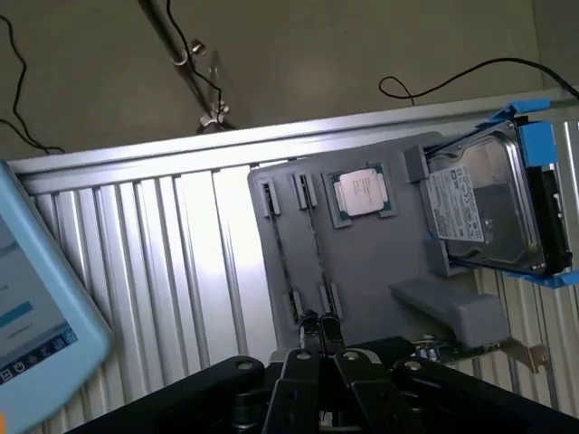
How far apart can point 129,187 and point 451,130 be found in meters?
0.337

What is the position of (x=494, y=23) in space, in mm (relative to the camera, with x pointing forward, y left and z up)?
(1293, -755, 725)

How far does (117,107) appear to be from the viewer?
1204mm

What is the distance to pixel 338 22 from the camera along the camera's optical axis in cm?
125.1

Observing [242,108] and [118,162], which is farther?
[242,108]

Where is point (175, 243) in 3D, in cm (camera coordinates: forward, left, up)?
(35.2, 11.3, -2.2)

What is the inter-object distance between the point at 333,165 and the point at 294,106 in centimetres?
93.9

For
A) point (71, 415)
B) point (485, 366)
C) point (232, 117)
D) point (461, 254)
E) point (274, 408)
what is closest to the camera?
point (274, 408)

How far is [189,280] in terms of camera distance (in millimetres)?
354

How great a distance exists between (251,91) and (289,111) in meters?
0.144

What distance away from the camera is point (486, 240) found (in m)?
0.262

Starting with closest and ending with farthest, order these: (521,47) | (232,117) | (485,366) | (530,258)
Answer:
(530,258) → (485,366) → (232,117) → (521,47)

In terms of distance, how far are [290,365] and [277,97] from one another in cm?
121.9

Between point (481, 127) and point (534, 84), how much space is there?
1.372 meters

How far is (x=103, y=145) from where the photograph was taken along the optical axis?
119.9 centimetres

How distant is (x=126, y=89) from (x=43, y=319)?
1.104 metres

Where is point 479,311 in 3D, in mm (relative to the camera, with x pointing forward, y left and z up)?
(222, -120, -57)

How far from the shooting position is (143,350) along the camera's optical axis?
13.66 inches

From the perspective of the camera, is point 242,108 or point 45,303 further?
point 242,108

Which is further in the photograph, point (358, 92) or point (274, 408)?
point (358, 92)

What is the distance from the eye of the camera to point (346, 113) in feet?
4.076

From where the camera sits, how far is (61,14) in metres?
1.200

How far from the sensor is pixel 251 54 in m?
1.225
